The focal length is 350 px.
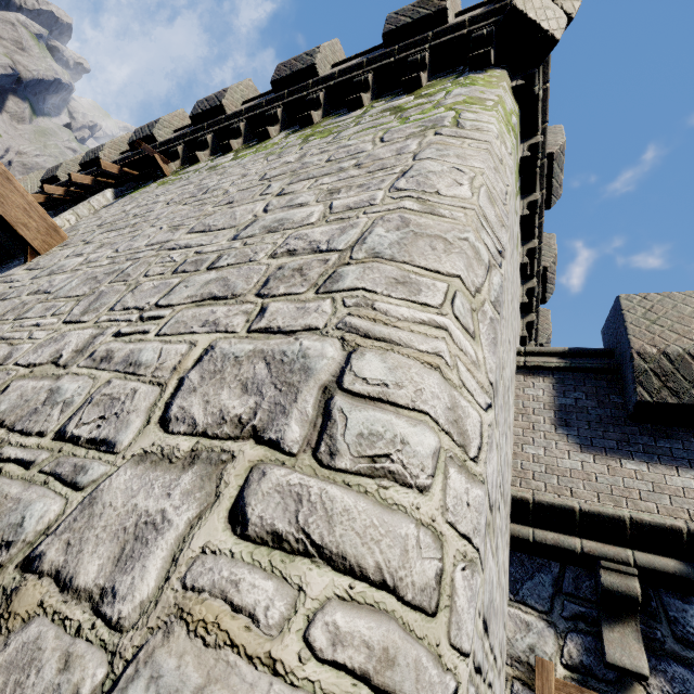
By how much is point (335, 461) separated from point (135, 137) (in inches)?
561

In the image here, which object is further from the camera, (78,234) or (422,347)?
(78,234)

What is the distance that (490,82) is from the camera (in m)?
4.66

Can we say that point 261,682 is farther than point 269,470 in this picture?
No

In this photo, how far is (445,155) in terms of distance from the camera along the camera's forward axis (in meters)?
2.96

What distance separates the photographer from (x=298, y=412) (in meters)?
1.30

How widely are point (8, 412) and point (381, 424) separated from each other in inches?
89.3

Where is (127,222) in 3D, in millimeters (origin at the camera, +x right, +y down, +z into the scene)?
(-3317, -1876, 5242)

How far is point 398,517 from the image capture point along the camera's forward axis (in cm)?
108

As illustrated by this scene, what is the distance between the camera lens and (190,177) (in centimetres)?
653

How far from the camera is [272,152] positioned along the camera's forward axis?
558 centimetres

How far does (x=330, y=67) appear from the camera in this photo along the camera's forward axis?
340 inches

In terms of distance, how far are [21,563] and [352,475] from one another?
3.94 feet

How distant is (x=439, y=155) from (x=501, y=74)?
3423mm

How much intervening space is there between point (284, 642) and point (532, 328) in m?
9.11

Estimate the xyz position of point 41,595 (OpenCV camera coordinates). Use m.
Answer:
(-0.96, 0.78, 1.09)

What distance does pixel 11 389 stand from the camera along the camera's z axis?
2.27 metres

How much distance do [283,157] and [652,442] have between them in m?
6.04

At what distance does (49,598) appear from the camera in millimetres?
1075

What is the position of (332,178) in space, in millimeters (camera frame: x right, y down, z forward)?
(-144, -1655, 3406)

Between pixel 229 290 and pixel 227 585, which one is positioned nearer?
pixel 227 585

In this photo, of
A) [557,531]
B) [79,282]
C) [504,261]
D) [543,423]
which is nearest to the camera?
[504,261]

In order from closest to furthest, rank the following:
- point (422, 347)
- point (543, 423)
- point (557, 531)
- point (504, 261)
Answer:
point (422, 347), point (504, 261), point (557, 531), point (543, 423)
